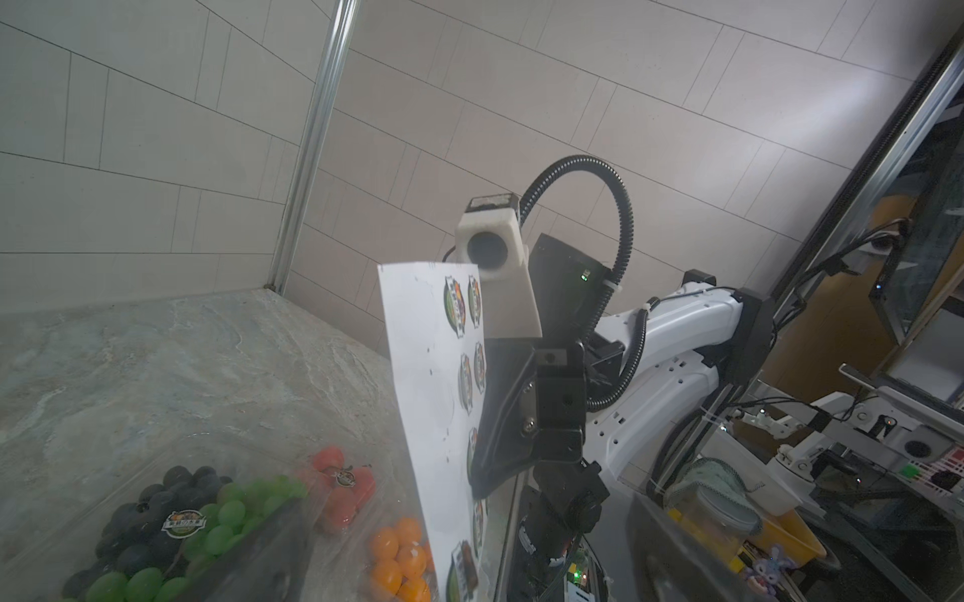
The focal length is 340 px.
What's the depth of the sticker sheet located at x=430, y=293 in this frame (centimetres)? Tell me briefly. About 10.2 cm.
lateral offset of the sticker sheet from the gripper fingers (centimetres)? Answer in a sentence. I'd say 1.2 cm left.
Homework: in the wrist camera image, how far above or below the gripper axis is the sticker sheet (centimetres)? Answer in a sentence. I'd say 4.8 cm up.
